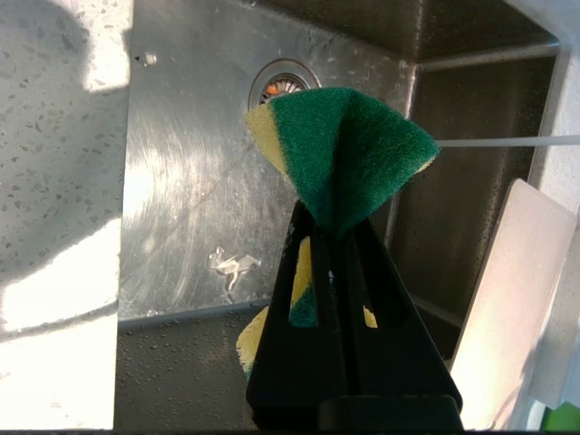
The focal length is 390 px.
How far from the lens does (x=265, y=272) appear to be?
537 millimetres

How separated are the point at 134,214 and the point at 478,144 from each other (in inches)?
17.93

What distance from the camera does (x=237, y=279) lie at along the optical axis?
1.664 feet

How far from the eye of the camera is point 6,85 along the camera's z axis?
0.159 meters

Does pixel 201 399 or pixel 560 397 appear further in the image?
pixel 560 397

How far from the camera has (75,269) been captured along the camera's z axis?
18.9 centimetres

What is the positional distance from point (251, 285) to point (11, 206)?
0.374 meters

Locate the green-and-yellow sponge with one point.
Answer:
(339, 151)

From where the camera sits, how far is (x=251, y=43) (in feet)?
1.522

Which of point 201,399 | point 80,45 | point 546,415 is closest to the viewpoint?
point 80,45

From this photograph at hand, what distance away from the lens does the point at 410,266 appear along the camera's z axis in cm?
62.9

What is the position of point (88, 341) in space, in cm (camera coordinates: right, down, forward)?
(-10.3, 6.3, 20.0)

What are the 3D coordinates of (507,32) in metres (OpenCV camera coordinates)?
(0.268, -0.228, 0.481)

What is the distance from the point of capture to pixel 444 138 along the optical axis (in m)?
0.578

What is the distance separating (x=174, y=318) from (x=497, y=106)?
1.630 ft

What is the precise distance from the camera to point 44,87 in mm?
166

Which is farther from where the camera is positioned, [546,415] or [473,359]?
[546,415]

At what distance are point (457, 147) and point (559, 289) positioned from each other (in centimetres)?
30.3
